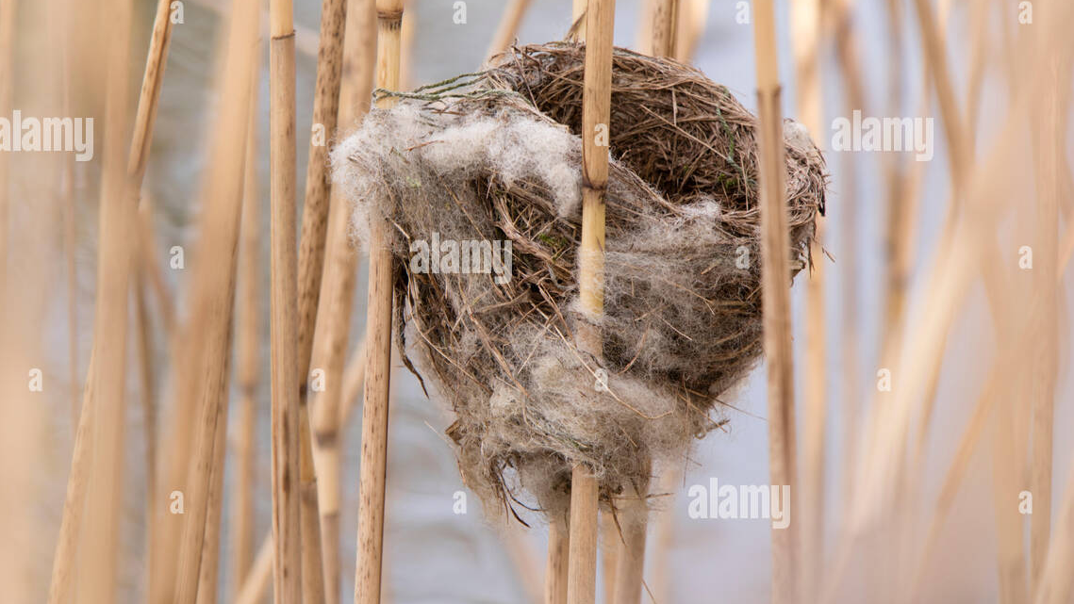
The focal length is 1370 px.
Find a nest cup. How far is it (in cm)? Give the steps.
Position in the image: (527, 246)
Opposite edges: (527, 47), (616, 507)
Size in pixels = √((616 - 527)² + (507 - 47)²) = 469 px
Physical size ≈ 10.5 cm
Depth = focal length · physical size / size in pixels = 1370 · 10.5 / 469 = 30.7 cm
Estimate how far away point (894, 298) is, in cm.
37.3
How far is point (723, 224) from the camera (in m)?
0.31
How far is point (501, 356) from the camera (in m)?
0.30
